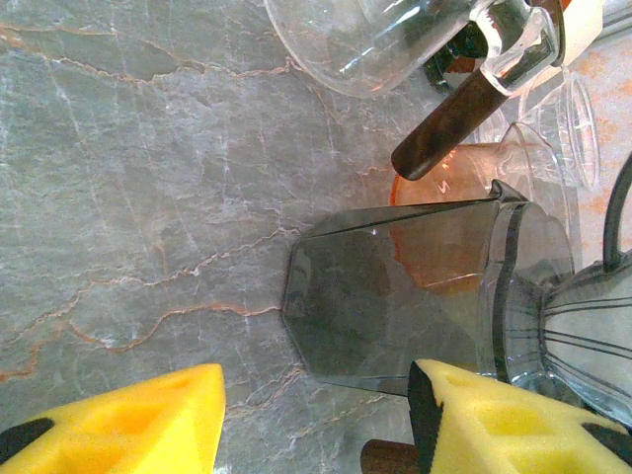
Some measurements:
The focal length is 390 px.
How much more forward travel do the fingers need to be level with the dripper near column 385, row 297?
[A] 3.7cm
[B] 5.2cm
[B]
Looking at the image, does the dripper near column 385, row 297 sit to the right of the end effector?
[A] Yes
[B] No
[A]
